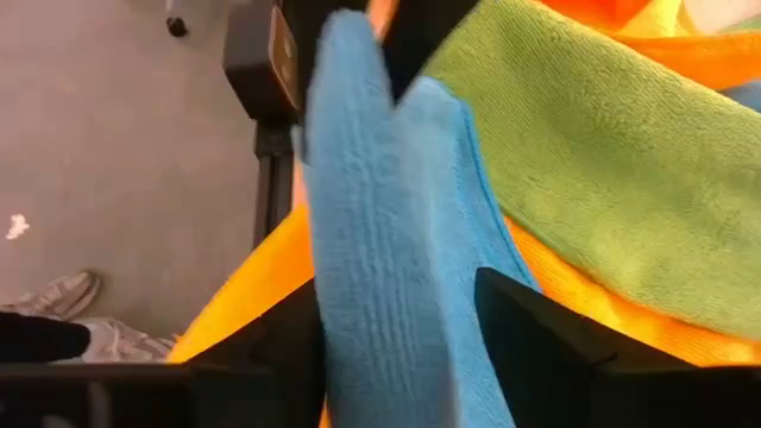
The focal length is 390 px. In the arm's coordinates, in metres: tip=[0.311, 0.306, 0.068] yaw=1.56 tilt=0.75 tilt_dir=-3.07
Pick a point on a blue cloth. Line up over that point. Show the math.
Blue cloth: pixel (408, 226)
Spot straight below the gripper: (413, 281)
Gap right in the image: about -0.001 m
Gap up in the image: about 0.002 m
Image right, in the arm's axes = (cos(yaw), sin(yaw)) = (cos(1.56), sin(1.56)) = (0.011, 1.000)
Image up, in the arm's axes = (-sin(yaw), cos(yaw)) = (-1.000, 0.011)
Move = gap right * image right + gap up * image up = -0.001 * (0.011, 1.000) + 0.002 * (-1.000, 0.011) = (-0.002, -0.001) m
Target = tip + move = (0.311, 0.306) + (-0.002, -0.001) = (0.309, 0.305) m
Distance to move = sqrt((-0.002)^2 + (-0.001)^2) = 0.002 m
Lined up before the move (within 0.02 m)? 0.002 < 0.02, so yes
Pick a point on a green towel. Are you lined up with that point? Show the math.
Green towel: pixel (622, 149)
Spot straight below the gripper: (413, 281)
Gap right in the image: about 0.102 m
Gap up in the image: about 0.073 m
Image right, in the arm's axes = (cos(yaw), sin(yaw)) = (cos(1.56), sin(1.56)) = (0.011, 1.000)
Image up, in the arm's axes = (-sin(yaw), cos(yaw)) = (-1.000, 0.011)
Move = gap right * image right + gap up * image up = 0.102 * (0.011, 1.000) + 0.073 * (-1.000, 0.011) = (-0.072, 0.103) m
Target = tip + move = (0.311, 0.306) + (-0.072, 0.103) = (0.239, 0.409) m
Distance to move = sqrt((-0.072)^2 + 0.103^2) = 0.126 m
Lined up (within 0.02 m)? 0.126 >= 0.02, so no
